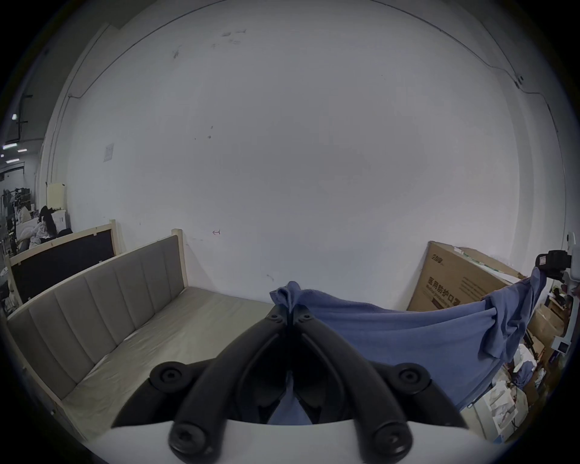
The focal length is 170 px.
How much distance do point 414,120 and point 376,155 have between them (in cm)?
37.7

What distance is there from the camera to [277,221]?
0.878m

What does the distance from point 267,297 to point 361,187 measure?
81.4cm

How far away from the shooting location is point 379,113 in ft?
2.271

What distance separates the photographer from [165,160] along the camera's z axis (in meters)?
0.857

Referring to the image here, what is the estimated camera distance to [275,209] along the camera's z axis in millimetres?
865

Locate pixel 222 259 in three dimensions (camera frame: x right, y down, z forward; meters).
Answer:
(-0.404, 0.161, 0.959)

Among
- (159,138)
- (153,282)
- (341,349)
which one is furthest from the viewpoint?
(159,138)

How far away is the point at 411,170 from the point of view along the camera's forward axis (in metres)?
0.740

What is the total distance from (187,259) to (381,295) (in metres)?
1.254

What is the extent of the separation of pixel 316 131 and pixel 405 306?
1205mm

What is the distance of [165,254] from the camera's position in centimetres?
79.1

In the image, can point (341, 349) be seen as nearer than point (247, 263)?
Yes

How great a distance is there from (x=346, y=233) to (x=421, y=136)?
73.7 cm

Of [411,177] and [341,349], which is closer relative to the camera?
[341,349]

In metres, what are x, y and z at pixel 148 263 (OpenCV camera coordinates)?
(-0.705, 0.155, 0.656)

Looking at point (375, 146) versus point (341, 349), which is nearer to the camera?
point (341, 349)

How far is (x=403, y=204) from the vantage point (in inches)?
30.99

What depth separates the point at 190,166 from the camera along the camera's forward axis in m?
0.855

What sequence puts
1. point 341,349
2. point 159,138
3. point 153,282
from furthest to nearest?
point 159,138 → point 153,282 → point 341,349

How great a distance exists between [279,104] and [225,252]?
0.882 m

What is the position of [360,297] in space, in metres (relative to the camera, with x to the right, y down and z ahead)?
(0.417, 0.385, 0.926)

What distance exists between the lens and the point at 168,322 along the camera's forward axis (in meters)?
0.639
